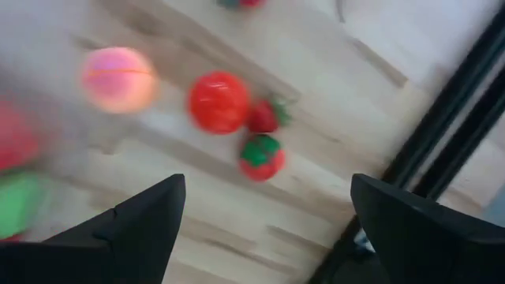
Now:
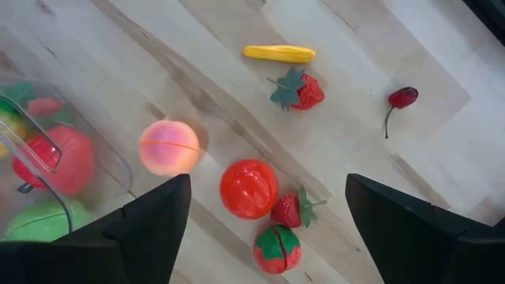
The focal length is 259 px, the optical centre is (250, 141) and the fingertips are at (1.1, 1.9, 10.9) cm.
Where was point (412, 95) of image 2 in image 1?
out of view
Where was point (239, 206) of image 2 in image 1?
[213, 123]
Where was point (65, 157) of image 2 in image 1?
out of view
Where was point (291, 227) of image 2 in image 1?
[268, 132]
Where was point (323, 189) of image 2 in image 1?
[291, 89]
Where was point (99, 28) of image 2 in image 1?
out of view
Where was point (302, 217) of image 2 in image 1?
[277, 121]
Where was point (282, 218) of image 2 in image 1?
[260, 126]
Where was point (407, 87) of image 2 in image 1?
out of view
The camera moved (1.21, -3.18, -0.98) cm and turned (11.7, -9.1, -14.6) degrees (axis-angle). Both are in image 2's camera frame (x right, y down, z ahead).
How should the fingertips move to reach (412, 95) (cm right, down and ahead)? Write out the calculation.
Same point in image 1: out of view, so can't triangulate
Depth ≈ 23.3 cm
Right of the camera = (x - centre x) · depth / focal length = (412 - 250) · 23.3 / 259 = 14.6 cm
Down from the camera = (y - centre y) · depth / focal length = (95 - 141) · 23.3 / 259 = -4.1 cm
From the fingertips = (right, down, depth) - fingertips = (14.6, -4.1, 23.3) - (1.1, 1.9, 10.9) = (13.5, -6.0, 12.4) cm
Is that point where the fingertips would close? no
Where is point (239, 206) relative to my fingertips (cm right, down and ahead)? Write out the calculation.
Same point in image 1: (213, 123)
Lens distortion: small
Without the rotation = (213, 123) rotated by (-11.7, 9.1, 14.6) degrees = (253, 172)
Disparity in y = 172 - 206 = -34 px
Pixels from centre = 172 - 141 = 31 px
Depth = (focal length · move down - pixels from centre · move ahead) / disparity = (259 · (-3.18) - 31 · (-0.98)) / (-34) = (-823.62 - (-30.38)) / (-34) = -793.24 / (-34) = 23.3 cm
Right of the camera = (x - centre x) · depth / focal length = (239 - 250) · 23.3 / 259 = -1.0 cm
Down from the camera = (y - centre y) · depth / focal length = (206 - 141) · 23.3 / 259 = 5.8 cm
From the fingertips = (right, down, depth) - fingertips = (-1.0, 5.8, 23.3) - (1.1, 1.9, 10.9) = (-2.1, 3.9, 12.4) cm
Is that point where the fingertips would close? no
